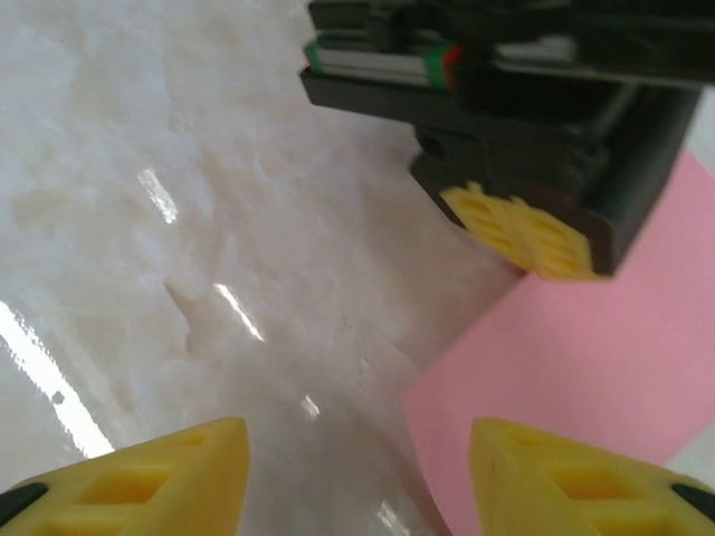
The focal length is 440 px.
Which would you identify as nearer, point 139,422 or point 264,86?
point 139,422

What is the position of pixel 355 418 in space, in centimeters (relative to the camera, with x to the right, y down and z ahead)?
(-0.1, 5.0, 15.0)

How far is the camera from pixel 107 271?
0.142 m

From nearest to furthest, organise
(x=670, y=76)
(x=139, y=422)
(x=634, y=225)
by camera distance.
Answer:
(x=670, y=76), (x=634, y=225), (x=139, y=422)

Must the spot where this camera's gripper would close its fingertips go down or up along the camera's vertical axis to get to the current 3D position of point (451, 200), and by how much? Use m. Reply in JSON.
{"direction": "up", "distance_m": 0.054}

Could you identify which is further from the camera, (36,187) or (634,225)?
(36,187)

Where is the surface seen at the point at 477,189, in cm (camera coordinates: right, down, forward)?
(2.8, -2.0, 10.3)

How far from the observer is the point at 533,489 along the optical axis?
0.204 feet

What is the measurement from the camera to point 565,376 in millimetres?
165

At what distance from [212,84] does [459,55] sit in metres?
0.115

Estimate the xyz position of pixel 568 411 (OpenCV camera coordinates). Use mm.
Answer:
(78, 52, 162)

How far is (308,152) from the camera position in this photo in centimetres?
16.6

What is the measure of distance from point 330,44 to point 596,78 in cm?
5.6

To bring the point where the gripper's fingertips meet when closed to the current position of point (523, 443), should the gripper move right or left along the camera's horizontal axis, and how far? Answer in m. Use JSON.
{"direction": "right", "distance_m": 0.029}

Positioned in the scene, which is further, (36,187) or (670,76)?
(36,187)

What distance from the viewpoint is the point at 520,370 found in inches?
6.42

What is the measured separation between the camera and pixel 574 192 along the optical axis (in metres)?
0.080

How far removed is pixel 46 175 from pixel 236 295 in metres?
0.073

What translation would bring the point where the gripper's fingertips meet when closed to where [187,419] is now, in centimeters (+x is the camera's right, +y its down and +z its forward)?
(-5.5, 1.1, 4.5)

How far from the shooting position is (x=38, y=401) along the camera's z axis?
0.130m

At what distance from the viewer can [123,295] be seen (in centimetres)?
14.1

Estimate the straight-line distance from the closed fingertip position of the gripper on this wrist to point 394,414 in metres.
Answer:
0.062

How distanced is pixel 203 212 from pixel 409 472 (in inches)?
4.51

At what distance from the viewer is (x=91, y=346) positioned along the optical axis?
0.136 metres

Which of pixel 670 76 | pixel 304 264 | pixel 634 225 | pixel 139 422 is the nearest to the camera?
pixel 670 76

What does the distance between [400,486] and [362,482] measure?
13 mm

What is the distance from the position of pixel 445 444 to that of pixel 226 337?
0.084 m
